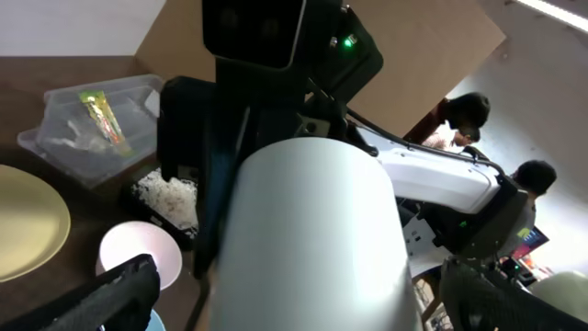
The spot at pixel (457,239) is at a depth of 37 centimetres.
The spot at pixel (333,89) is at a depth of 22 centimetres.
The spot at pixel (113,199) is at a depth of 53 centimetres.
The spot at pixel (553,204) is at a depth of 356 centimetres.
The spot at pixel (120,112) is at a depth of 70 centimetres.
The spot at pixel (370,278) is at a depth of 8 centimetres.
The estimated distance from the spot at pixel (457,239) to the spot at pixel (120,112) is 73 centimetres.
